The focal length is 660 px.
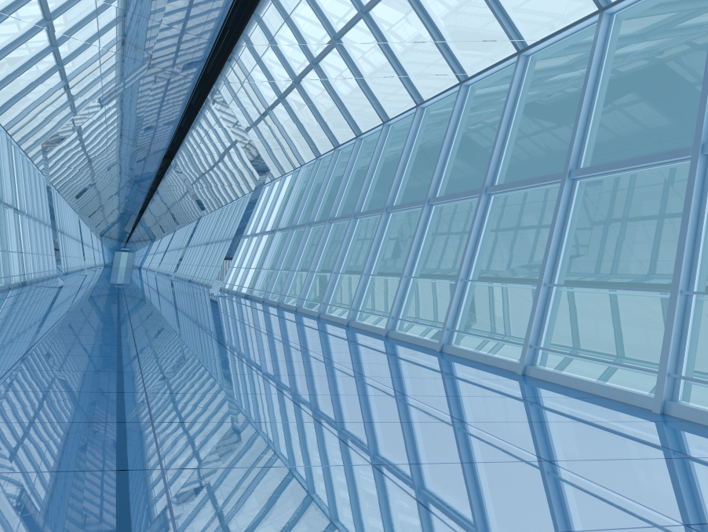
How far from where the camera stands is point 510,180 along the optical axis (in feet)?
130

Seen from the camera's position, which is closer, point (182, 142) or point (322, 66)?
point (322, 66)

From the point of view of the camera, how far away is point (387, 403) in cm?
545

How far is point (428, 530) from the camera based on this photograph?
286 cm

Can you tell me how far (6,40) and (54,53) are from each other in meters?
0.79

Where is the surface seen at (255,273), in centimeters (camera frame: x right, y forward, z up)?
(-557, 3945, -33)

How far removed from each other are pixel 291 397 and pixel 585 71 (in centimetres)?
4536

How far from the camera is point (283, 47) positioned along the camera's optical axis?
832 centimetres

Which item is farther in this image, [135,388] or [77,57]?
[77,57]

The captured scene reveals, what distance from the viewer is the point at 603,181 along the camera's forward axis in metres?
44.3

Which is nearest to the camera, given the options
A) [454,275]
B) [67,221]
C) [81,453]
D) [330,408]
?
[81,453]

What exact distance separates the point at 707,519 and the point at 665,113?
50127 mm

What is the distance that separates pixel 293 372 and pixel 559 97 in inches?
1627

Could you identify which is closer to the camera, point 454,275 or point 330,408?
point 330,408

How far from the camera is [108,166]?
72.7 feet

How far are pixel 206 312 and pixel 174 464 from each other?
1118cm

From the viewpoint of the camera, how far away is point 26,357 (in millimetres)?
6532

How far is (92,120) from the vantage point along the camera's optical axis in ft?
49.4

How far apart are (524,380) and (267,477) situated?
442 cm

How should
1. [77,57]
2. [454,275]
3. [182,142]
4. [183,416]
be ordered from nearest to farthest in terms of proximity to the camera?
[183,416] < [77,57] < [182,142] < [454,275]

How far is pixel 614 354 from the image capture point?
4385 centimetres

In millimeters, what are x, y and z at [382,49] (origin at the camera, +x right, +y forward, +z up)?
(404, 8958, 2965)

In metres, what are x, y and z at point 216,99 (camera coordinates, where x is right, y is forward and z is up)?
(-2.35, 11.01, 2.74)
